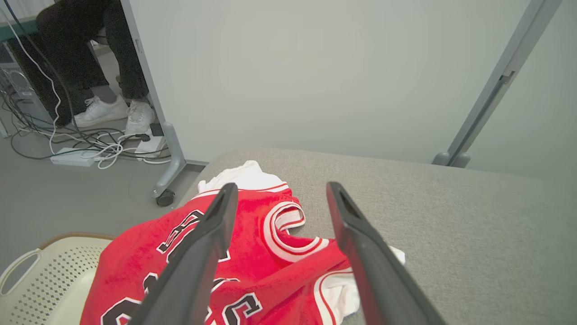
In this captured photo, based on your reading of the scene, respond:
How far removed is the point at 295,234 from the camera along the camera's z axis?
0.291 meters

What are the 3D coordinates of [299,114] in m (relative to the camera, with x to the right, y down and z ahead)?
(0.041, -0.127, 0.683)

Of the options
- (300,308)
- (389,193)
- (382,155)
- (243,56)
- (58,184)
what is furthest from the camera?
(58,184)

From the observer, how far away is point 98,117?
1.205m

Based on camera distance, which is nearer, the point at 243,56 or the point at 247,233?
the point at 247,233

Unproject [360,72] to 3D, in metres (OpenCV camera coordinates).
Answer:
(0.195, -0.218, 0.579)

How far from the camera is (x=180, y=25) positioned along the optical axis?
0.566 meters

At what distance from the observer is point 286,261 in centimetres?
20.8

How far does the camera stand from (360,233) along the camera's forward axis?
74mm

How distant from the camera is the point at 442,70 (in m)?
0.545

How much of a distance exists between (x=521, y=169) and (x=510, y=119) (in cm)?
21.6

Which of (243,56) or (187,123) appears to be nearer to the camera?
(243,56)

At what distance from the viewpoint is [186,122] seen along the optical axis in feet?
2.510

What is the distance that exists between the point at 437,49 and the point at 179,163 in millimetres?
900

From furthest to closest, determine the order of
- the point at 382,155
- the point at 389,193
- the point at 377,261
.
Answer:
the point at 382,155, the point at 389,193, the point at 377,261

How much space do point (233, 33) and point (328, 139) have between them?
0.408 m

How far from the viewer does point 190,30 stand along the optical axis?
1.870ft

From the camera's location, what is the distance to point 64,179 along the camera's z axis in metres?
0.899

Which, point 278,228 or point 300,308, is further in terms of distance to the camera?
point 278,228

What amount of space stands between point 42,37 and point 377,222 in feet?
4.892

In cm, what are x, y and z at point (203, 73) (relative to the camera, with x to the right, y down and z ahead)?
(-23.7, -23.9, 64.3)

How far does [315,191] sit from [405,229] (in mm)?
136

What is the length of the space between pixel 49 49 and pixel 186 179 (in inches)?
35.46
